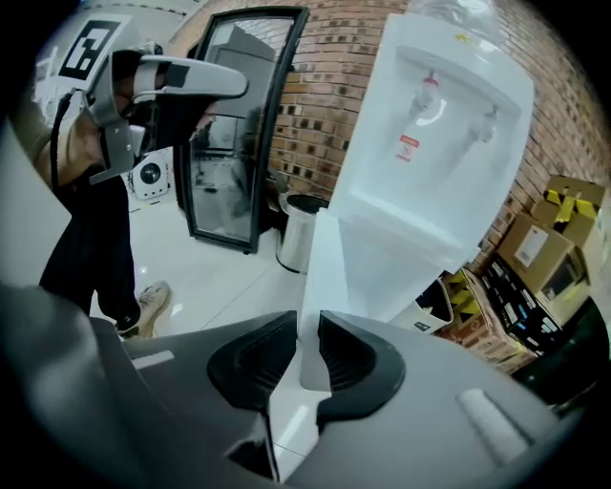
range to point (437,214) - 21 centimetres
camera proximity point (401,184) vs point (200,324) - Point (401,184)
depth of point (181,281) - 46 centimetres
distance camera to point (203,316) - 40 centimetres
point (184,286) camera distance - 45 centimetres
